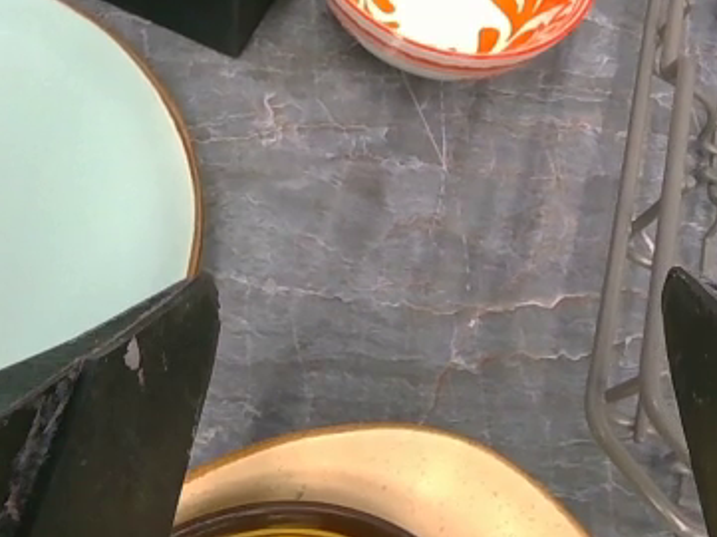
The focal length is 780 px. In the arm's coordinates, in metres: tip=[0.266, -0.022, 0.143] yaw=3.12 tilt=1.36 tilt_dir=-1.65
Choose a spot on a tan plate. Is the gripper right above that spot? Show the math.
Tan plate: pixel (447, 492)
Where the gripper would land: (354, 414)
Gap right in the picture ≈ 0.029 m
Gap up in the picture ≈ -0.022 m
Picture right, in the arm's axes = (cos(yaw), sin(yaw)) = (cos(3.12), sin(3.12)) = (-1.000, 0.022)
Picture up, in the arm's axes = (-sin(yaw), cos(yaw)) = (-0.022, -1.000)
Move = gap right × picture right + gap up × picture up = 0.029 × (-1.000, 0.022) + (-0.022) × (-0.022, -1.000) = (-0.029, 0.023) m
Target = tip + move = (0.266, -0.022) + (-0.029, 0.023) = (0.237, 0.001) m
Length of the move = √((-0.029)² + 0.023²) = 0.037 m
Lined up (within 0.02 m)? 0.037 ≥ 0.02, so no
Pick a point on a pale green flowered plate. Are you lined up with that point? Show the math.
Pale green flowered plate: pixel (2, 183)
Where the gripper would land: (354, 414)
Gap right in the picture ≈ -0.124 m
Gap up in the picture ≈ 0.074 m
Picture right, in the arm's axes = (cos(yaw), sin(yaw)) = (cos(3.12), sin(3.12)) = (-1.000, 0.022)
Picture up, in the arm's axes = (-sin(yaw), cos(yaw)) = (-0.022, -1.000)
Move = gap right × picture right + gap up × picture up = -0.124 × (-1.000, 0.022) + 0.074 × (-0.022, -1.000) = (0.122, -0.077) m
Target = tip + move = (0.266, -0.022) + (0.122, -0.077) = (0.388, -0.099) m
Length of the move = √(0.122² + (-0.077)²) = 0.144 m
Lined up (within 0.02 m)? 0.144 ≥ 0.02, so no
